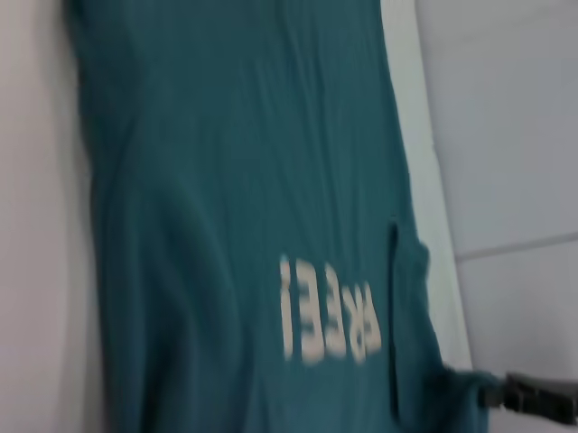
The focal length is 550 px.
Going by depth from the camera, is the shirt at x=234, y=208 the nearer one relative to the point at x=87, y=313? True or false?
false

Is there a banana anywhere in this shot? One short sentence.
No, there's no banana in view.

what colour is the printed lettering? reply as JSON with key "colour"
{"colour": "white"}

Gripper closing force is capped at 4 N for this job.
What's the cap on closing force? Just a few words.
4 N

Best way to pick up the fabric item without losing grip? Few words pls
Pinch a fold, lift slowly

